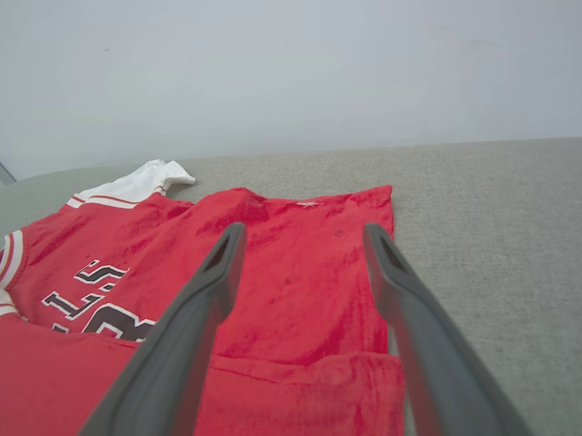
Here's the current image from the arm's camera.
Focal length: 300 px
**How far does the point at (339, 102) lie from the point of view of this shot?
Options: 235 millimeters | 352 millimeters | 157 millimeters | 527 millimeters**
527 millimeters

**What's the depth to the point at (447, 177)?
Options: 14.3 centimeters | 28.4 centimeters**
28.4 centimeters

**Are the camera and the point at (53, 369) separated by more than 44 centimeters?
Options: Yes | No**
No

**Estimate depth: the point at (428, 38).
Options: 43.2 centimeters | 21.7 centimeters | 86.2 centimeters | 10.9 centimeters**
43.2 centimeters

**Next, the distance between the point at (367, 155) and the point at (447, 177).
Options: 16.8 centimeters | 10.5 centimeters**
10.5 centimeters

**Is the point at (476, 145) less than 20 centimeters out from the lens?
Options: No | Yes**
No

